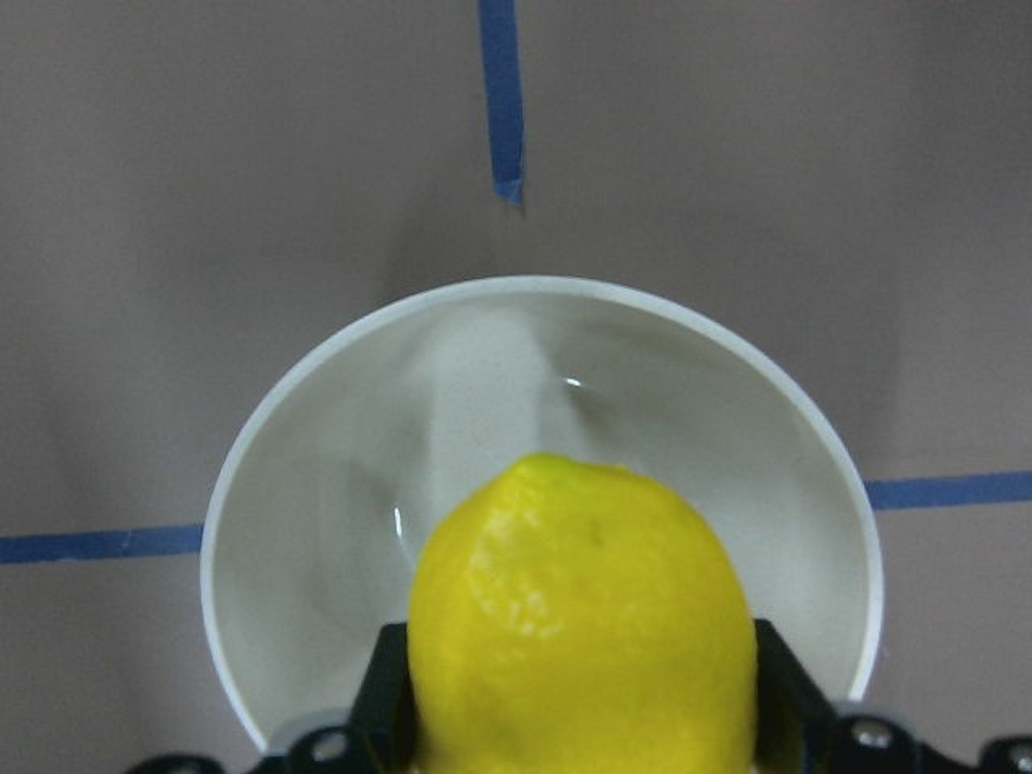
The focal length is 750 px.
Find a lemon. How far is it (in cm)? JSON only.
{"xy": [581, 620], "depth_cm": 12.3}
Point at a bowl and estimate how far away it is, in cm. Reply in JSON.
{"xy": [324, 486], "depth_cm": 21.0}
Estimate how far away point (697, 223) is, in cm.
21.2
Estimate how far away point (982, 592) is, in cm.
23.5
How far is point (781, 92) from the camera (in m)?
0.20
